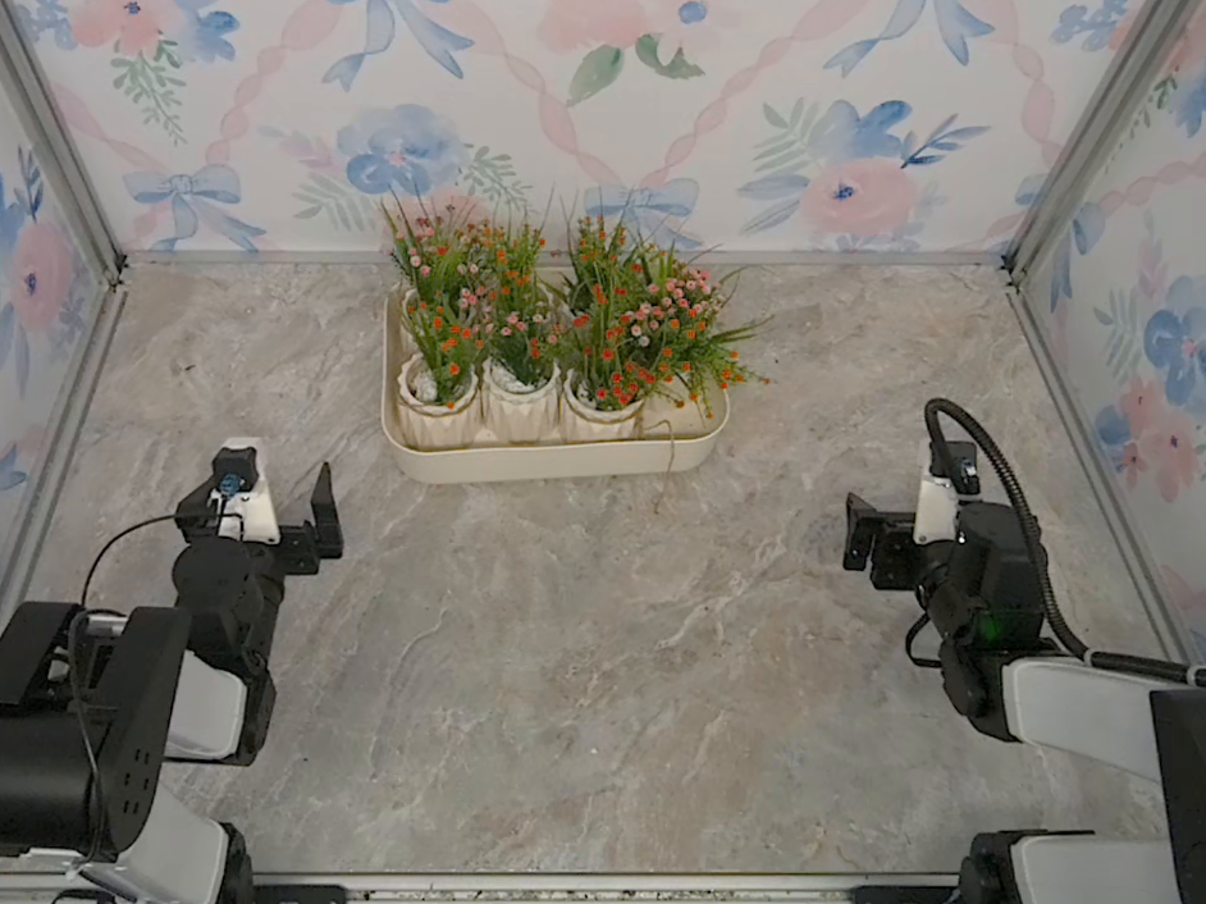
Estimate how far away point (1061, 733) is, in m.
0.616
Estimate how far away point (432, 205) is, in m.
1.205
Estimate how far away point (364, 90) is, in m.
1.077
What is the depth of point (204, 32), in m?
1.025
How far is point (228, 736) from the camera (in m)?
0.668
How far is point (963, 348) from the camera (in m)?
1.145
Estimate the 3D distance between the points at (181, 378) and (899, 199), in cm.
90.7
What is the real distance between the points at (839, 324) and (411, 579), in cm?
60.7
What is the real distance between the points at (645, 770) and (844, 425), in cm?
45.1
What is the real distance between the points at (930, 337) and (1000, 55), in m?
0.327
